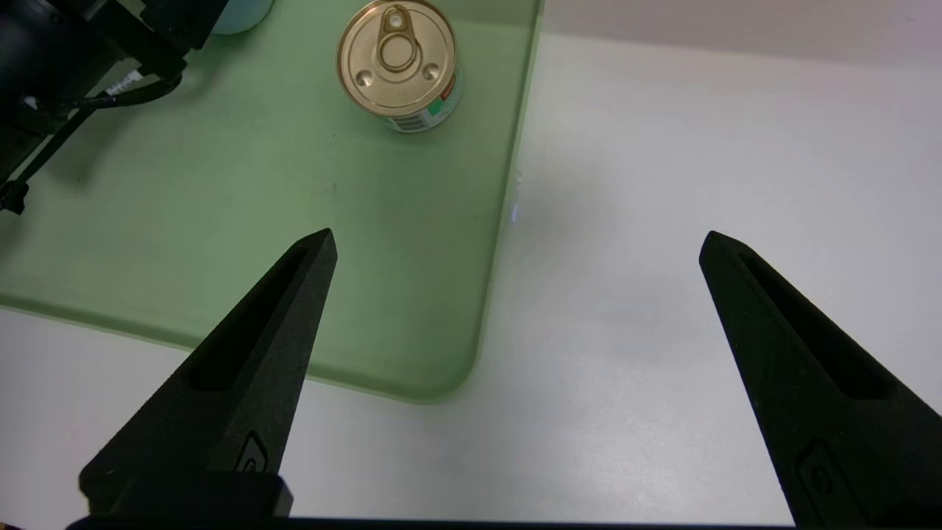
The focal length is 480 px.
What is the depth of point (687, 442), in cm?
25.9
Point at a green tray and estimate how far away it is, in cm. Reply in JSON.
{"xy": [204, 175], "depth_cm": 30.8}
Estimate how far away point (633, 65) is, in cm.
27.6
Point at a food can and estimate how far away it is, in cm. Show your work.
Pixel: (397, 50)
Edge pixels: (337, 66), (458, 66)
Apparent span = 458 − 337 = 121 px
Physical span ≈ 6.6 cm
Depth = focal length × physical span ÷ apparent span = 480 × 6.6 ÷ 121 = 26.2 cm
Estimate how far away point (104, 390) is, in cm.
31.1
